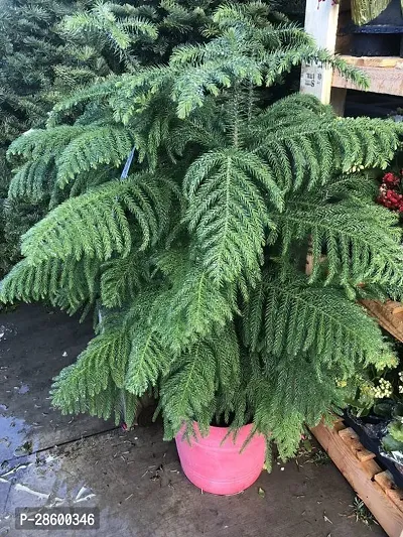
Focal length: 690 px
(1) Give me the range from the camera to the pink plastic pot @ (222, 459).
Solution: 1861 mm
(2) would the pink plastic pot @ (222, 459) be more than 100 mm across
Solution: Yes
